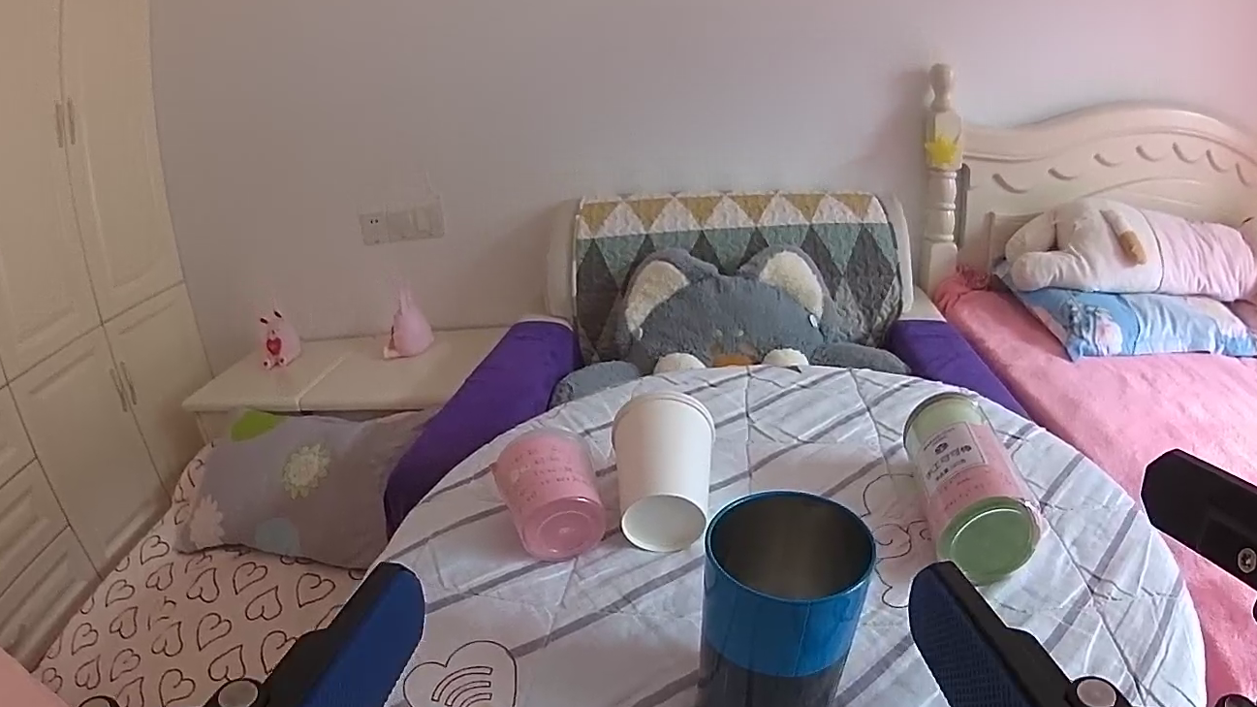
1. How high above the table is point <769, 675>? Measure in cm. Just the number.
6.0
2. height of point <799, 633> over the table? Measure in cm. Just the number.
8.7
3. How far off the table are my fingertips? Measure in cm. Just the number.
16.0
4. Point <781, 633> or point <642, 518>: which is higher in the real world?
point <781, 633>
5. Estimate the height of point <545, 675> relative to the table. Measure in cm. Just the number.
0.0
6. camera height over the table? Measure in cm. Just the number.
24.9
